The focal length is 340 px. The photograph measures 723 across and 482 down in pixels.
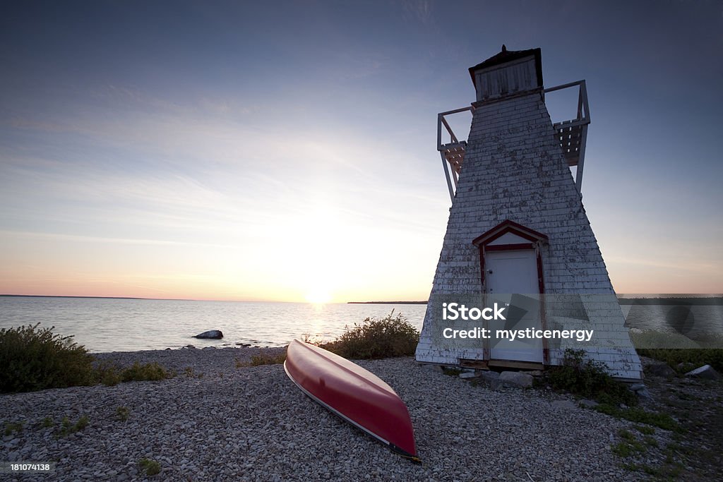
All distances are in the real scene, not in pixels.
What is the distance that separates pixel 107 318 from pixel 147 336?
21078 millimetres

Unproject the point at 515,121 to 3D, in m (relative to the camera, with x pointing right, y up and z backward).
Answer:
(4.78, 3.70, -10.58)

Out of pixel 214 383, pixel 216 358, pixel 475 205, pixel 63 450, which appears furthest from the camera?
pixel 216 358

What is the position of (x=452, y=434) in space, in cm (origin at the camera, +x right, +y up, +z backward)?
(149, -315, -555)

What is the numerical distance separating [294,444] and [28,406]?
4.37m

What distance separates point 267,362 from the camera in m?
10.9

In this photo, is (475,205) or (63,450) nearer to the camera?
(63,450)

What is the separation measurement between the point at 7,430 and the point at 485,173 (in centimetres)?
1148

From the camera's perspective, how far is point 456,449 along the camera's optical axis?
5031mm

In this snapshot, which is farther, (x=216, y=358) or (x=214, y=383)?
(x=216, y=358)

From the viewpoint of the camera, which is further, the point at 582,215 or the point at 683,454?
the point at 582,215

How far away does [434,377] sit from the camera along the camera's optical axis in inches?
352

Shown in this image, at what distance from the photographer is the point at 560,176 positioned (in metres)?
9.53

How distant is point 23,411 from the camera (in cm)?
527

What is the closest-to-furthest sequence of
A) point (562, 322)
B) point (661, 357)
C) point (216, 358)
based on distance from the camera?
1. point (562, 322)
2. point (661, 357)
3. point (216, 358)

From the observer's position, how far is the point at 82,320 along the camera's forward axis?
37219 mm

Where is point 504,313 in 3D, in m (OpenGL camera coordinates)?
(3.97, -2.02, -9.48)

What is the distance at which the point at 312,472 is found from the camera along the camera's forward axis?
165 inches

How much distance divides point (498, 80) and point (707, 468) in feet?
34.7

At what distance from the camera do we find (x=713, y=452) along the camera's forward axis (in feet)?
18.0

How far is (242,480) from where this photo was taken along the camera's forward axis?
12.8ft

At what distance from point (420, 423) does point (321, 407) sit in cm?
175

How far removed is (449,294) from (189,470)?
7.71 metres
